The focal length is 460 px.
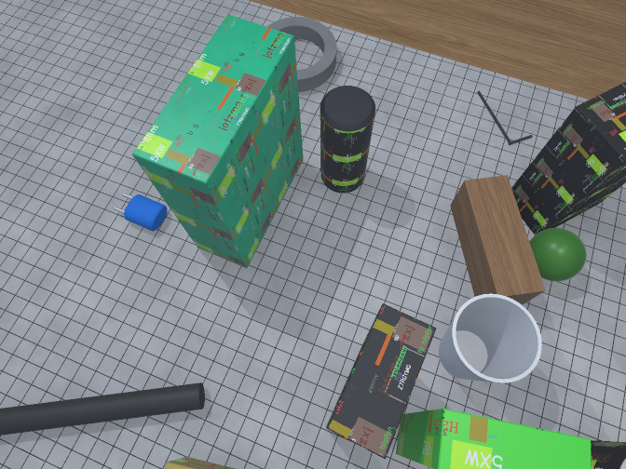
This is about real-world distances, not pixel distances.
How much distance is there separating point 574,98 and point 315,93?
0.337 m

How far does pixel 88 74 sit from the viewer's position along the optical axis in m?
0.631

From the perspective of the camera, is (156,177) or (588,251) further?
(588,251)

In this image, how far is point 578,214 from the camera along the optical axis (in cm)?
53.0

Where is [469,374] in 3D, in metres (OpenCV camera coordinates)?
(0.136, 0.122, 0.402)

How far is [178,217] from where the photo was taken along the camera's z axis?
0.450 metres

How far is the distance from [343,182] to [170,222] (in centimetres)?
20.7

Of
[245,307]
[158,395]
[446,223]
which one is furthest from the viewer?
[446,223]

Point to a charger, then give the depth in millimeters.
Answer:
[143,211], 525 millimeters

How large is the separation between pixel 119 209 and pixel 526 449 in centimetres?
46.4

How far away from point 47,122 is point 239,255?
0.337 m

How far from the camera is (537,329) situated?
0.391 meters

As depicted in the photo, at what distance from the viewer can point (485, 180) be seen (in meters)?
0.490

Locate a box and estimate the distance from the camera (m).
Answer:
[229,140], 0.351 m

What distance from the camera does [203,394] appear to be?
1.526ft

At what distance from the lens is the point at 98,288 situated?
0.516 meters

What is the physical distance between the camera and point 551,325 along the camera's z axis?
0.490m

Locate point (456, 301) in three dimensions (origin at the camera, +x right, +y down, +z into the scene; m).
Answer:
(0.156, 0.073, 0.502)

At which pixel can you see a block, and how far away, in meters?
(495, 240), 0.464 meters

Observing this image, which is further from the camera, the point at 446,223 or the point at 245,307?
the point at 446,223
